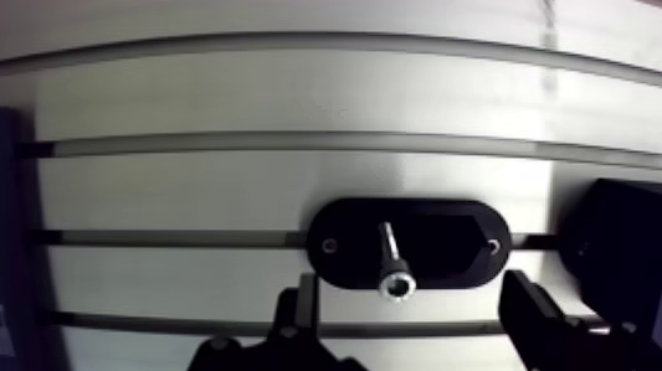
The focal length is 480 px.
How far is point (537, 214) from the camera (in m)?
0.240
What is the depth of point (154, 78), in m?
0.219
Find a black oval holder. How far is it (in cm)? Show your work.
Pixel: (452, 231)
Edges: (306, 243), (511, 243)
Apparent size = 511 - 306 = 205 px
Physical size: about 10.4 cm
Distance = focal length * physical size / apparent size = 480 * 10.4 / 205 = 24.4 cm
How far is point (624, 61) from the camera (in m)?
0.218
